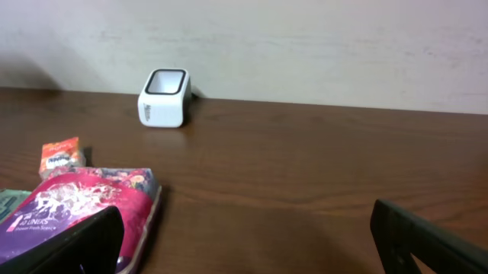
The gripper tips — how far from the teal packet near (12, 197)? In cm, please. 32.3
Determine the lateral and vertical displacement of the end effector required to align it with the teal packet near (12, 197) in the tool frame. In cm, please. left 26.3; down 11.0
